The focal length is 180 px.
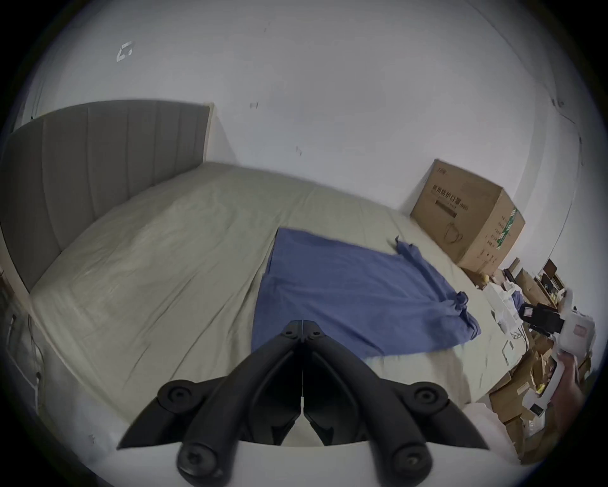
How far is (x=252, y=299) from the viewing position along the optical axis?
0.946 ft

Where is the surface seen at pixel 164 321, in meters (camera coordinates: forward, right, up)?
(0.198, -0.208, -0.114)

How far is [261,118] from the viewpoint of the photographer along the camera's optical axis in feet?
2.864

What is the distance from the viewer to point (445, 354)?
10.64 inches

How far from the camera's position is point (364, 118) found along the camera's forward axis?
2.867 feet

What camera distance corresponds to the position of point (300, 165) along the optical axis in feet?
3.431

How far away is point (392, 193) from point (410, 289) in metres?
0.926

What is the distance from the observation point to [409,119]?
0.850 metres

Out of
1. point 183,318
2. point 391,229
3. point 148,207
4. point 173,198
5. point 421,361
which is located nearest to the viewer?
point 183,318

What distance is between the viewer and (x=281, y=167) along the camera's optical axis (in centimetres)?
105.0

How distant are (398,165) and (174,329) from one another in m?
1.341

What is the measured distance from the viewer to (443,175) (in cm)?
91.3

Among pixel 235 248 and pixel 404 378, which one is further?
pixel 235 248

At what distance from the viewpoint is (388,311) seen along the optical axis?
348 millimetres

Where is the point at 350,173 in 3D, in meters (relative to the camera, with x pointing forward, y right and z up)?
(1.076, 0.296, 0.457)

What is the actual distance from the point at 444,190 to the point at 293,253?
1.112 m

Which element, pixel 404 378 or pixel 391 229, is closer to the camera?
pixel 404 378

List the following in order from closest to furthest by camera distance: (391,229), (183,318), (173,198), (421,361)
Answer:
(183,318), (421,361), (173,198), (391,229)

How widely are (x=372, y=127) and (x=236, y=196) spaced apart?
2.983 feet

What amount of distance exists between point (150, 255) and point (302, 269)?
0.328m

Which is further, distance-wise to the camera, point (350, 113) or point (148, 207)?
point (350, 113)

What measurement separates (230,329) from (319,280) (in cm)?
20.6

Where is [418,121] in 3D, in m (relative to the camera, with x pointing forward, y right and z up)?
(0.849, 0.755, 0.809)
